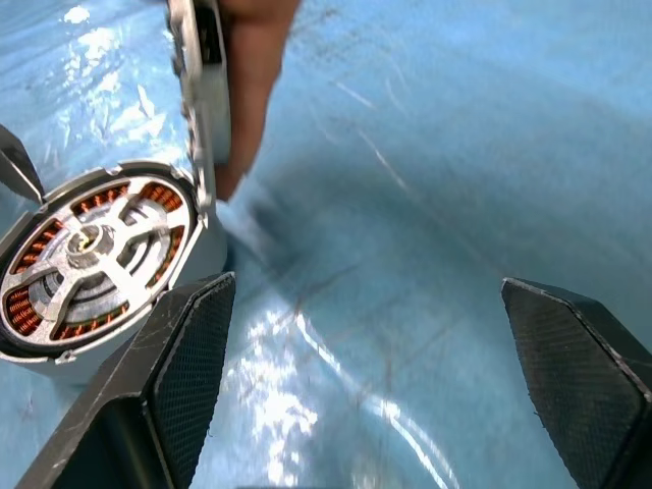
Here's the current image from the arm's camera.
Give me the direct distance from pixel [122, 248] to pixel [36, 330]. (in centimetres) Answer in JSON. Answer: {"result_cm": 4.1}
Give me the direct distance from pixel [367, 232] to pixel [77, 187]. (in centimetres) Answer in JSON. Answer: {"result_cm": 13.1}
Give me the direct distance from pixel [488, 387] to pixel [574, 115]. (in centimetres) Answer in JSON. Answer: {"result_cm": 13.7}
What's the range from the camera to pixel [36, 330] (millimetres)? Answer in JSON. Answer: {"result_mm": 143}
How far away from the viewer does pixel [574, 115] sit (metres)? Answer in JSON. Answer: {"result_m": 0.184}
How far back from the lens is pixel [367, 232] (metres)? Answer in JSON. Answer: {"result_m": 0.169}
